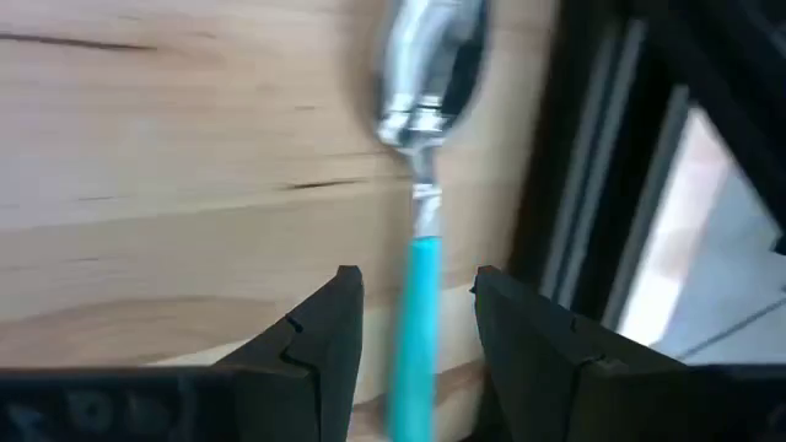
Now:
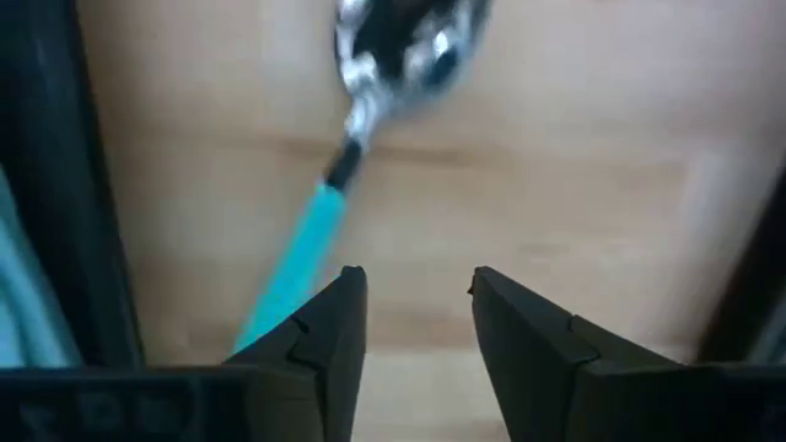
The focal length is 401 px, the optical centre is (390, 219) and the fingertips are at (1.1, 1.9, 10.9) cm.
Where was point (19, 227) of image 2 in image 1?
out of view
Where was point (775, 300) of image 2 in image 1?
[556, 209]
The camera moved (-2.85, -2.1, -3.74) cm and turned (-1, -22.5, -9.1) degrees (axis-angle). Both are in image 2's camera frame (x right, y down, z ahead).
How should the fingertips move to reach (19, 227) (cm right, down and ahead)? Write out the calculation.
In image 1: out of view, so can't triangulate
Depth: about 11.1 cm
Right of the camera = (x - centre x) * depth / focal length = (19 - 390) * 11.1 / 401 = -10.3 cm
Down from the camera = (y - centre y) * depth / focal length = (227 - 219) * 11.1 / 401 = 0.2 cm
Offset = (right, down, depth) - fingertips = (-10.3, 0.2, 11.1) - (1.1, 1.9, 10.9) = (-11.4, -1.7, 0.2) cm
Between the fingers? no
